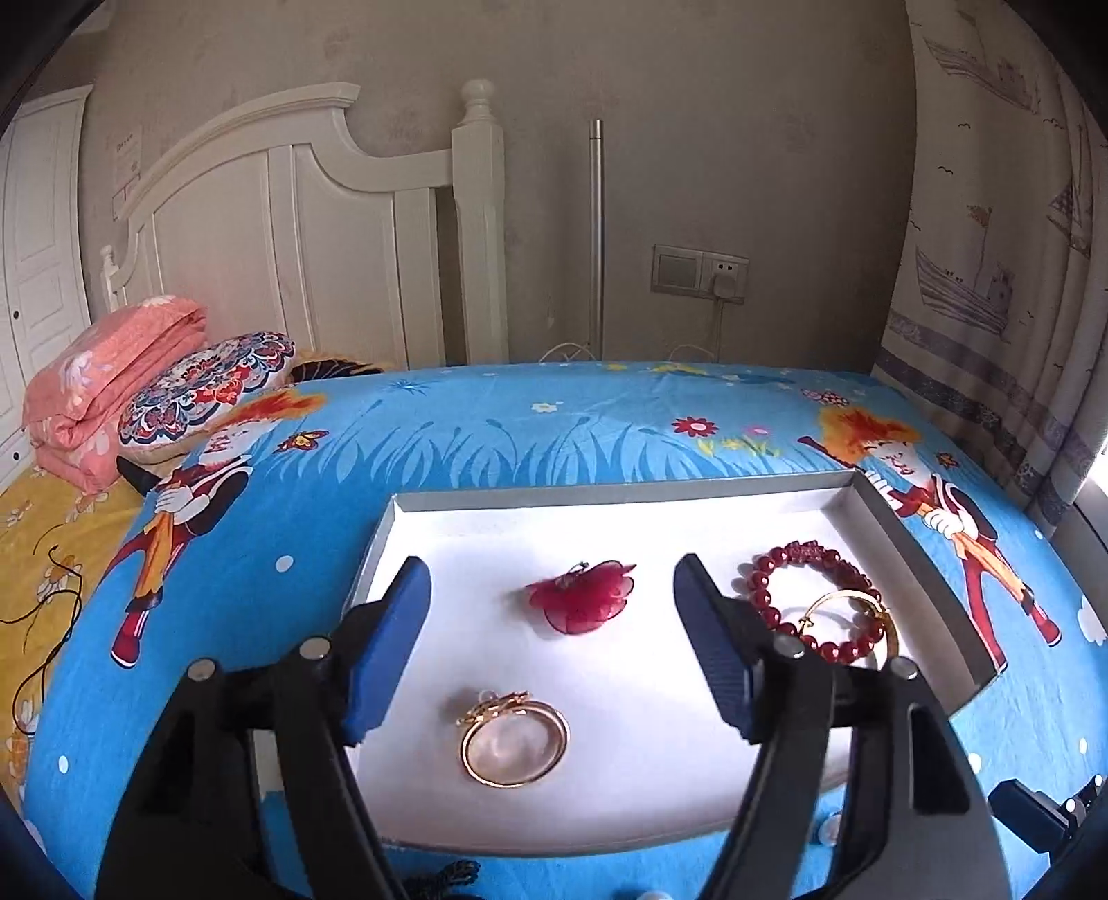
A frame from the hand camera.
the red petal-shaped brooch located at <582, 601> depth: 17.6 cm
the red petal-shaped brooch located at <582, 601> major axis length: 4.2 cm
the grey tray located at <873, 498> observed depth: 21.3 cm
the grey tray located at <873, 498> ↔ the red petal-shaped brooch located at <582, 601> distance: 19.7 cm
